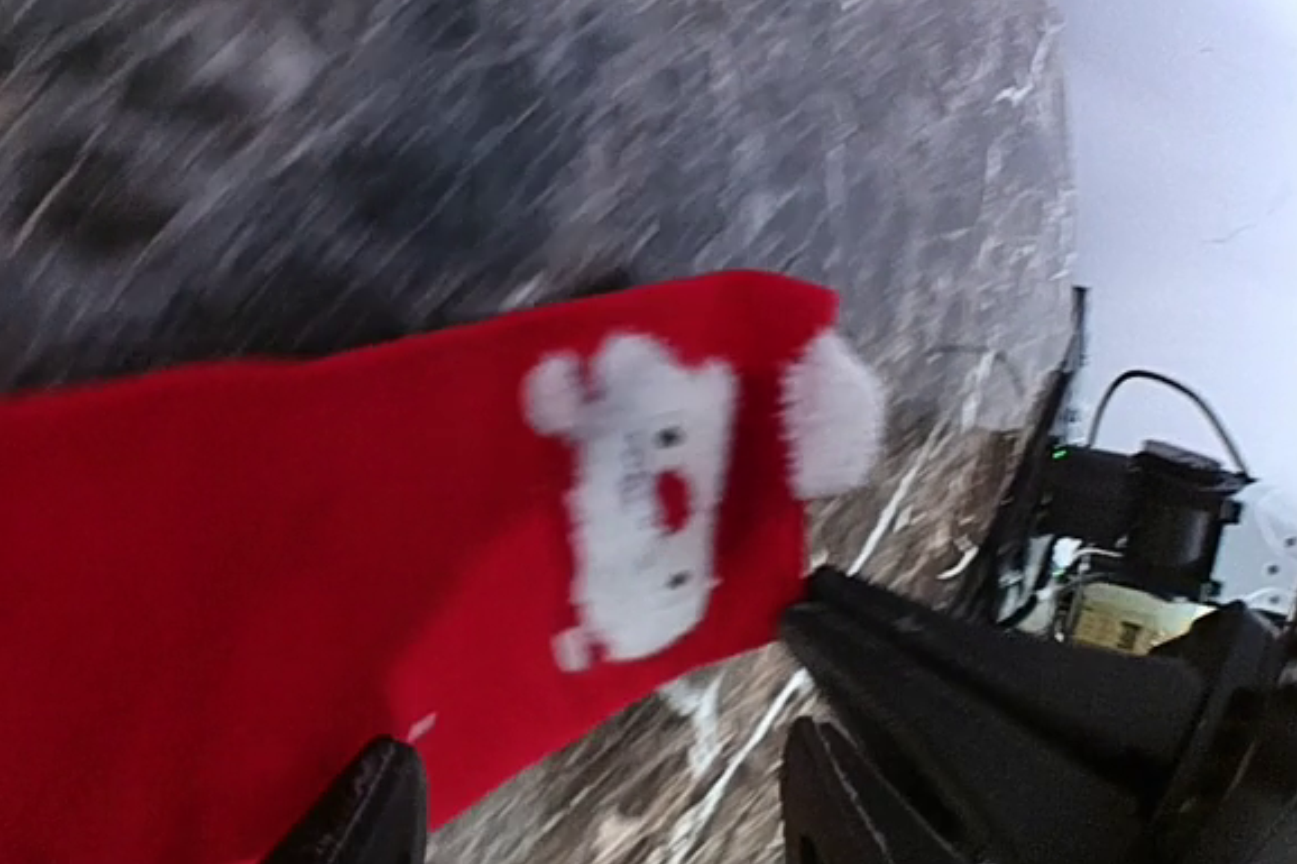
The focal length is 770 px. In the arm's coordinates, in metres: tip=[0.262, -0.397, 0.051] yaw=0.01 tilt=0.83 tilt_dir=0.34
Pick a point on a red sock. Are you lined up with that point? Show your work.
Red sock: pixel (173, 586)
Where the gripper would land if it went straight down: (456, 672)
Offset right in the image: about -0.040 m
Offset up in the image: about 0.027 m
Image right, in the arm's axes = (cos(yaw), sin(yaw)) = (cos(0.01), sin(0.01)) = (1.000, 0.010)
Image up, in the arm's axes = (-sin(yaw), cos(yaw)) = (-0.010, 1.000)
Move = offset right * image right + offset up * image up = -0.040 * (1.000, 0.010) + 0.027 * (-0.010, 1.000) = (-0.040, 0.027) m
Goal = tip + move = (0.262, -0.397) + (-0.040, 0.027) = (0.222, -0.370) m
Distance to move = sqrt((-0.040)^2 + 0.027^2) = 0.048 m
Lined up (within 0.02 m)? 0.048 >= 0.02, so no
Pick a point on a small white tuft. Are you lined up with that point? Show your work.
Small white tuft: pixel (833, 396)
Where the gripper would land if it went straight down: (456, 672)
Offset right in the image: about 0.062 m
Offset up in the image: about 0.036 m
Image right, in the arm's axes = (cos(yaw), sin(yaw)) = (cos(0.01), sin(0.01)) = (1.000, 0.010)
Image up, in the arm's axes = (-sin(yaw), cos(yaw)) = (-0.010, 1.000)
Move = offset right * image right + offset up * image up = 0.062 * (1.000, 0.010) + 0.036 * (-0.010, 1.000) = (0.062, 0.037) m
Goal = tip + move = (0.262, -0.397) + (0.062, 0.037) = (0.324, -0.360) m
Distance to move = sqrt(0.062^2 + 0.037^2) = 0.072 m
Lined up (within 0.02 m)? 0.072 >= 0.02, so no
